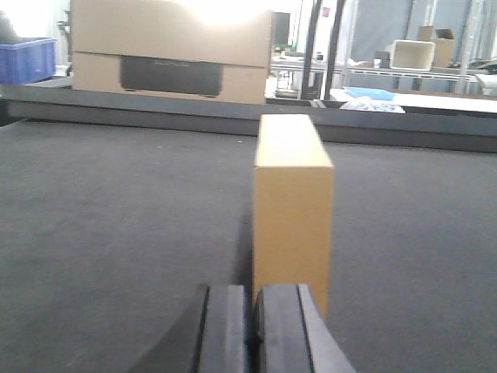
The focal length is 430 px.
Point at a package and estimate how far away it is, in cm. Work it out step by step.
Location: (294, 213)
Opposite edges: (252, 212), (332, 216)
Size in pixels = √((332 − 252)² + (216 − 212)²) = 80 px
Real size ≈ 5.4 cm
Distance = focal length × real size / size in pixels = 430 × 5.4 / 80 = 29.0 cm
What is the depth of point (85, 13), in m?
1.008
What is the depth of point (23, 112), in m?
1.057
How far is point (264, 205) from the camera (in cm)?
29.0
